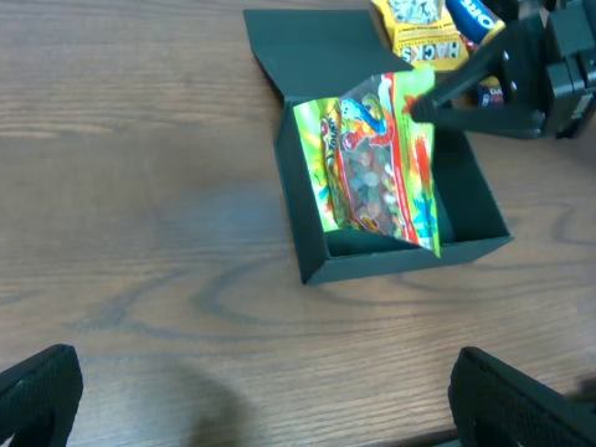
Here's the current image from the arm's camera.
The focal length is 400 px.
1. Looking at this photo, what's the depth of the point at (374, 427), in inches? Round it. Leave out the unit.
15
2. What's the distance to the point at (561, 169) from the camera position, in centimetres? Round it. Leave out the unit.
58
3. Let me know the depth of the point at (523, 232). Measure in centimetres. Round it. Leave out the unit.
52
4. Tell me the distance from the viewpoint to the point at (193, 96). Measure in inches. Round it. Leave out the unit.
20
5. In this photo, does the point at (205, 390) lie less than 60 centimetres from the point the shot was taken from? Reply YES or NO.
YES.
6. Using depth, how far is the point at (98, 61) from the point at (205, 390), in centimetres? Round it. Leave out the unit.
42
